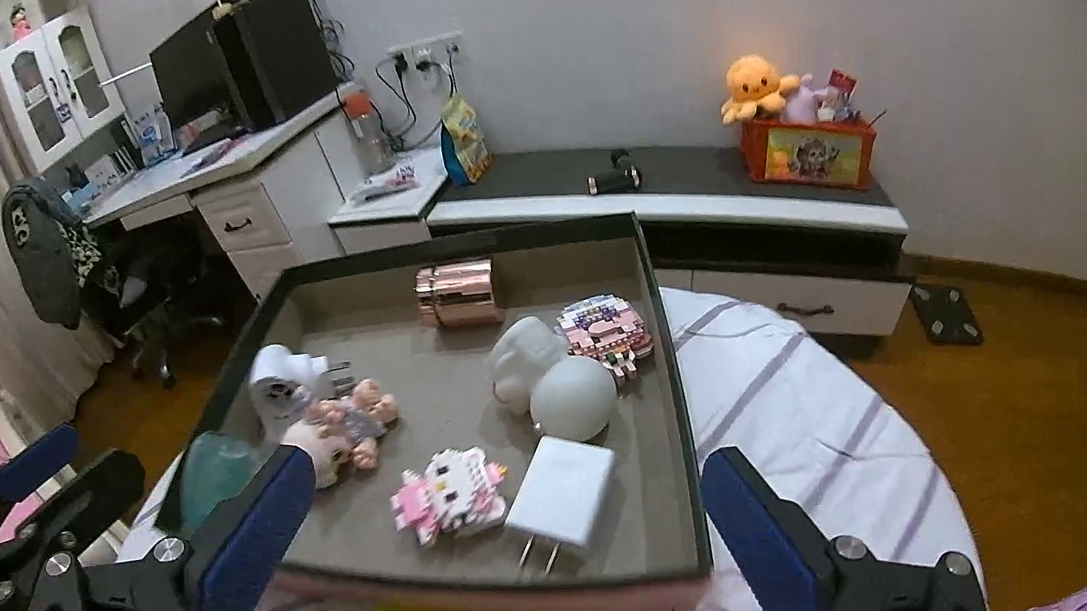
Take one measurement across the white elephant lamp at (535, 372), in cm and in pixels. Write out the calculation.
Actual size ≈ 6.8 cm
Opposite edges: (497, 344), (606, 423)
Apparent size = √((606 - 497)² + (423 - 344)²) = 135 px
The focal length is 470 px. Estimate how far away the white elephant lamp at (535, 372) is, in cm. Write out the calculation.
Distance = focal length × actual size / apparent size = 470 × 6.8 / 135 = 23.7 cm
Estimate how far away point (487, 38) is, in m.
1.09
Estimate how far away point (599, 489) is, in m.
0.20
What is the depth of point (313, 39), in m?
1.08
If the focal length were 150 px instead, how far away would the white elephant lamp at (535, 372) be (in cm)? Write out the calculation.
Distance = focal length × actual size / apparent size = 150 × 6.8 / 135 = 7.6 cm
